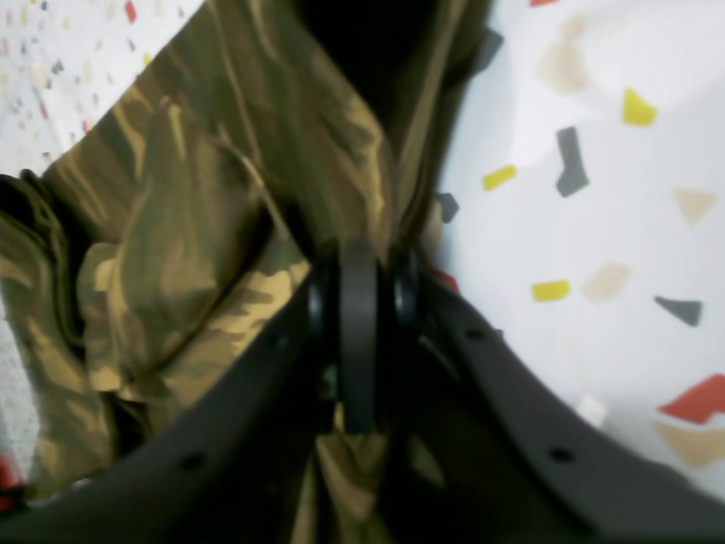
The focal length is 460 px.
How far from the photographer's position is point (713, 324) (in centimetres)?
9.1

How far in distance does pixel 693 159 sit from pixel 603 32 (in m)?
0.034

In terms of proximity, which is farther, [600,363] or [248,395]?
[600,363]

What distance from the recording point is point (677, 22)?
9.0 centimetres

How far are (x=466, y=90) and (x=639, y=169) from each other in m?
0.045

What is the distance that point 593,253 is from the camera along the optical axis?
0.341 feet

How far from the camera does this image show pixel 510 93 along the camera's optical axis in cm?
11.2

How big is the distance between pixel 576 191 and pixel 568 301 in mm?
26

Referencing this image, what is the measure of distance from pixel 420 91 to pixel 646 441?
0.099 metres

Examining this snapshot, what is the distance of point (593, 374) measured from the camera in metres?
0.106

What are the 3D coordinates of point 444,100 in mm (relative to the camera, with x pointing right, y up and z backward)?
(21, 43, -114)

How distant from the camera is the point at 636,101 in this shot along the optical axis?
96 millimetres

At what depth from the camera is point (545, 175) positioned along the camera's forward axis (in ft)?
0.358

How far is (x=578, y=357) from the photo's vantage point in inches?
4.25

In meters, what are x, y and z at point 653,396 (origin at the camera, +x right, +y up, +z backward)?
(0.065, -0.028, -0.099)

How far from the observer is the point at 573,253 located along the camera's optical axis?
10.8cm

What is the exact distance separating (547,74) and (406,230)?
0.163 ft

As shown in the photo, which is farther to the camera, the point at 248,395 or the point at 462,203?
the point at 462,203

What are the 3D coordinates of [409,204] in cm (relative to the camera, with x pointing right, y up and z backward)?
(1.2, 1.7, -11.7)

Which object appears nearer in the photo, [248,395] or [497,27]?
[248,395]

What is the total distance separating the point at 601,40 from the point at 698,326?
0.213 feet
